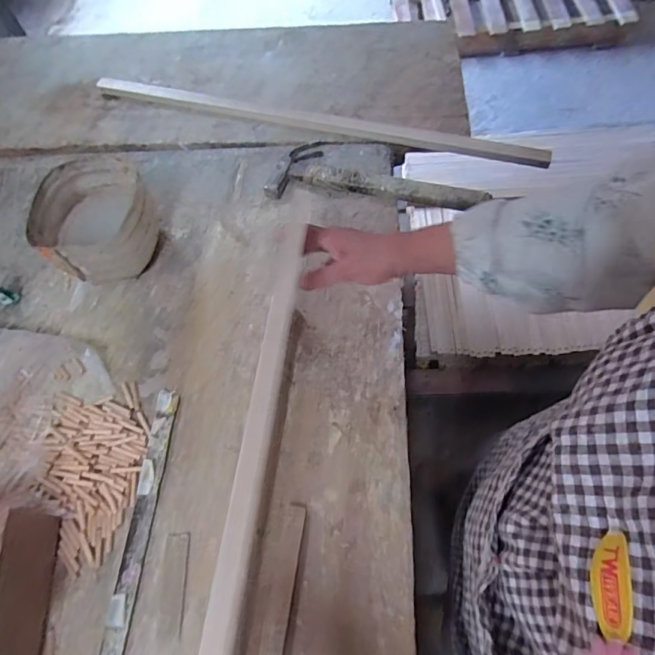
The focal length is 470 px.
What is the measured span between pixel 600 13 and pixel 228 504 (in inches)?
101.95

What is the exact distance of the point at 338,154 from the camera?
0.79 metres

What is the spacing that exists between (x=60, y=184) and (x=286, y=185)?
0.32m

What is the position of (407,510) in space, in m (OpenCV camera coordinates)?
(0.090, 0.204, 0.524)

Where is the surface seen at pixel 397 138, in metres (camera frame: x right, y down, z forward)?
(0.122, -0.326, 0.799)

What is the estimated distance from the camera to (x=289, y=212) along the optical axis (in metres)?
0.73

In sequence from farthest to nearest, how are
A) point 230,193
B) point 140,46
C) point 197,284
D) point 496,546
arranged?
point 140,46
point 230,193
point 197,284
point 496,546

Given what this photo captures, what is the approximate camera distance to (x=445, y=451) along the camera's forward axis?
1258 mm

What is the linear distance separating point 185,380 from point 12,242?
0.40 m

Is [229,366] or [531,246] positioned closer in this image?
[531,246]

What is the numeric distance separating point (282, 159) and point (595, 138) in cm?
130.1

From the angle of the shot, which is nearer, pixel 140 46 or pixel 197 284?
pixel 197 284

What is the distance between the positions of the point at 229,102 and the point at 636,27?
2.24 m

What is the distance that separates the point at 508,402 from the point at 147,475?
0.98m

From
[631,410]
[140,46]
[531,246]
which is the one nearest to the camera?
[631,410]

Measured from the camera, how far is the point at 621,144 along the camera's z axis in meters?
1.49

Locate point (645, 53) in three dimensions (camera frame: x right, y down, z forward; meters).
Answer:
(1.422, -1.228, 2.033)

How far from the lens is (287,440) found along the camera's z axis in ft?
1.86

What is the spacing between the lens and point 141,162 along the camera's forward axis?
2.722ft

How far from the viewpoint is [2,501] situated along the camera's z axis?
53.9cm

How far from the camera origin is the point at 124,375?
622 millimetres

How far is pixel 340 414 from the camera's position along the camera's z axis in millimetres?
574

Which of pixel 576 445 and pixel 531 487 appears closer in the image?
pixel 576 445
